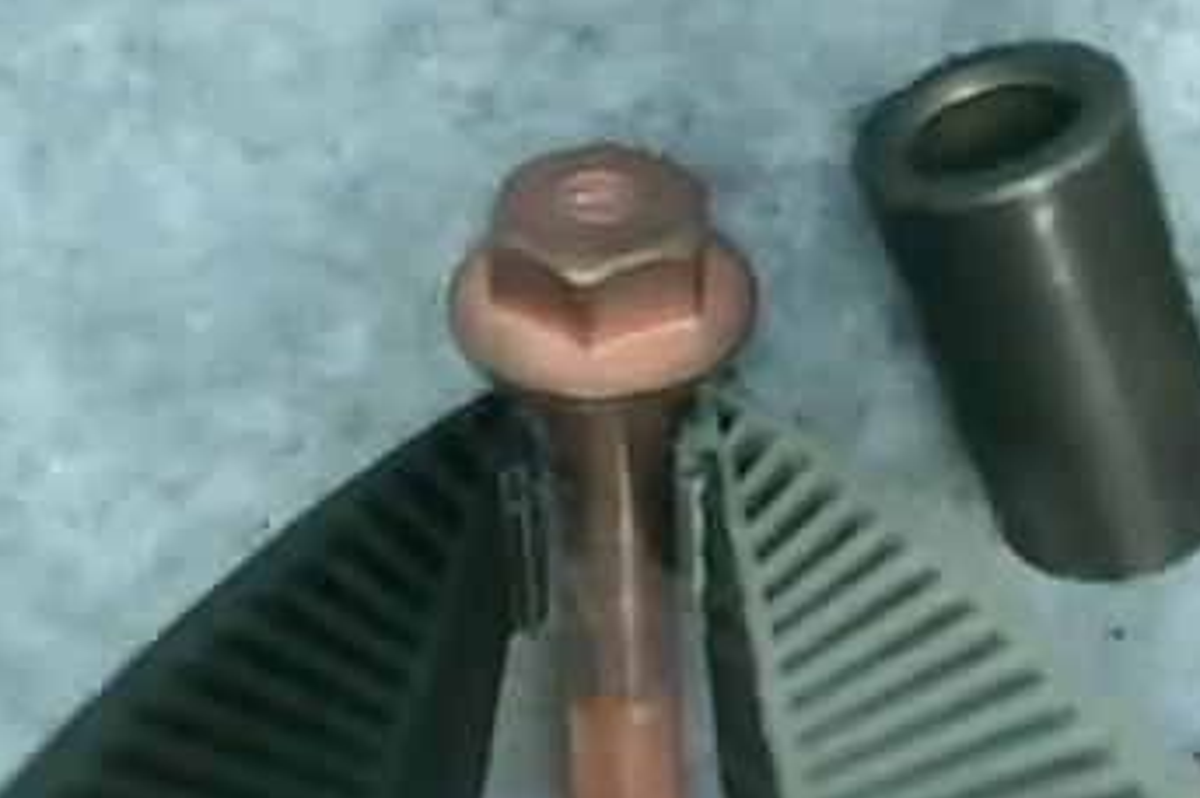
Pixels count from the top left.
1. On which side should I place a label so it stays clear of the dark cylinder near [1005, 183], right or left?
left
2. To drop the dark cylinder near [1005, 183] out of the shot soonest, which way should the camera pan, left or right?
left
